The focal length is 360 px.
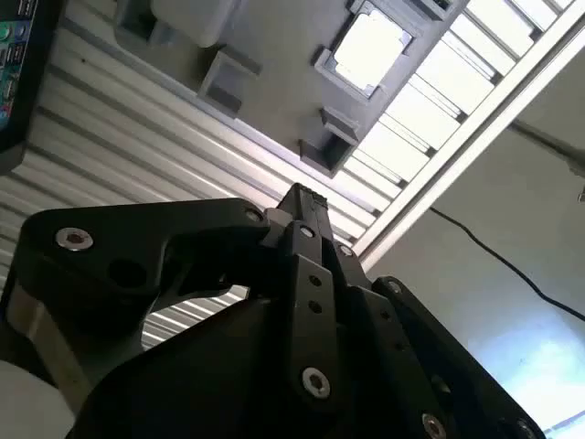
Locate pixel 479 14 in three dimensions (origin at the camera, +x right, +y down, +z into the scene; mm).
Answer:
(147, -161, 281)

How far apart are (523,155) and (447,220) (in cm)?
33.6

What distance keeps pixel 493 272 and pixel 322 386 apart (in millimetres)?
1695

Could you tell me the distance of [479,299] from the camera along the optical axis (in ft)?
5.262

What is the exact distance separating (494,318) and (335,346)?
190.8cm

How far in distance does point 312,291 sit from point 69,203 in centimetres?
36.0

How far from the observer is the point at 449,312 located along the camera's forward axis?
1.640 metres

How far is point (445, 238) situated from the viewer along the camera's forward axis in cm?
141.9

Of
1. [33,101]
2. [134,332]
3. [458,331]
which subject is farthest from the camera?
[458,331]

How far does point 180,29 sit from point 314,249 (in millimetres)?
117

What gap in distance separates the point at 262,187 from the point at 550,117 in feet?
4.023

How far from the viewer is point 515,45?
0.962 ft

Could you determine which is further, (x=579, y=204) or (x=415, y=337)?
(x=579, y=204)

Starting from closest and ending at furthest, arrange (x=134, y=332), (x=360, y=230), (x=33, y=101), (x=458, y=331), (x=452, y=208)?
(x=134, y=332)
(x=33, y=101)
(x=360, y=230)
(x=452, y=208)
(x=458, y=331)

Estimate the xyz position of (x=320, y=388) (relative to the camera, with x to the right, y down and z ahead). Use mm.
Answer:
(5, 30, 64)

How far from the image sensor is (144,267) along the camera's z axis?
0.238 ft

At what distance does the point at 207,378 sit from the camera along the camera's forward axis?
63 millimetres

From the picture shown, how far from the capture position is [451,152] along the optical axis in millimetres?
341

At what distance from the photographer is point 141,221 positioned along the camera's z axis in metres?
0.084

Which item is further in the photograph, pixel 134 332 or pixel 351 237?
pixel 351 237

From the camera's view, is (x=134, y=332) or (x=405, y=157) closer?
(x=134, y=332)

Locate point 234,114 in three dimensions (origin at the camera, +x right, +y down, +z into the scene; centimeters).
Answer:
(-4.4, -8.0, 27.8)

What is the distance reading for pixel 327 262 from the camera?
0.113 metres
